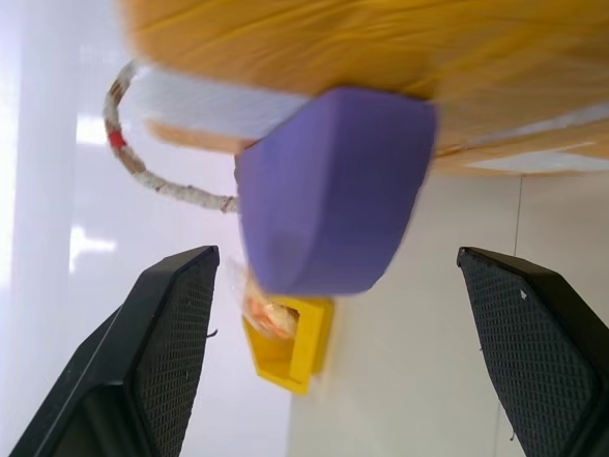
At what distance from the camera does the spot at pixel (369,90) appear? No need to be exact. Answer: 8 cm.
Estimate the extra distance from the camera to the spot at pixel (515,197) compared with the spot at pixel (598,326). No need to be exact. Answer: 19 cm.
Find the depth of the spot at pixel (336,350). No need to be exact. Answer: 50 cm.
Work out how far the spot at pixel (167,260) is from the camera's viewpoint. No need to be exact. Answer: 9 cm.
